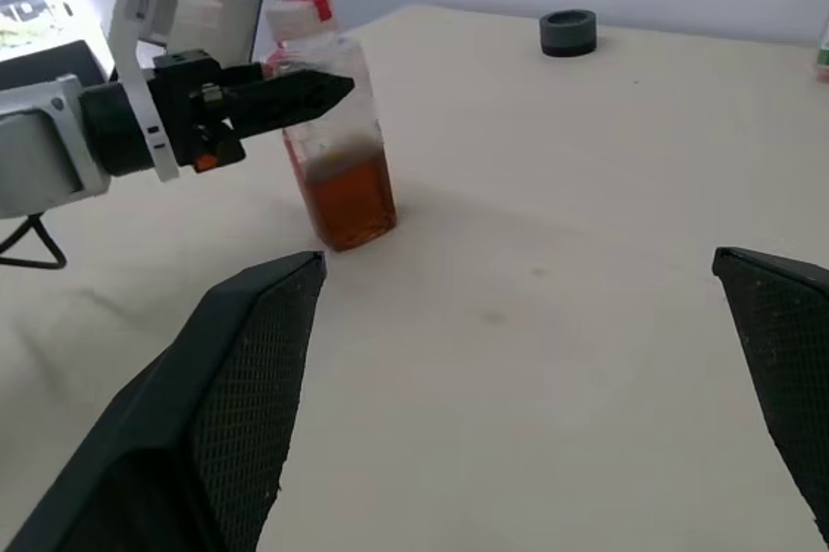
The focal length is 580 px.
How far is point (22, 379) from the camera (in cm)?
32.8
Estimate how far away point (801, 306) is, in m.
0.079
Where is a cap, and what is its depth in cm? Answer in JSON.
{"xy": [296, 16], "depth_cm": 31.9}
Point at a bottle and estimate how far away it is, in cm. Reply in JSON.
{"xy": [334, 151], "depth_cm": 35.4}
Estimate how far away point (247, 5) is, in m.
0.803
